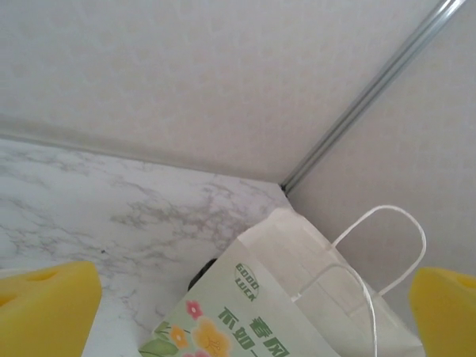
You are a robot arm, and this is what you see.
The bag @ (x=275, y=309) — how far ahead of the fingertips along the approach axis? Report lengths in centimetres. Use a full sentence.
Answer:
Only counting the approach direction, the bag @ (x=275, y=309) is forward of the fingertip plane by 11.5 cm.
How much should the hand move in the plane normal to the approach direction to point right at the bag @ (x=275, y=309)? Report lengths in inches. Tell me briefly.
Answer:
You'd move 0.7 in right and 6.3 in down.
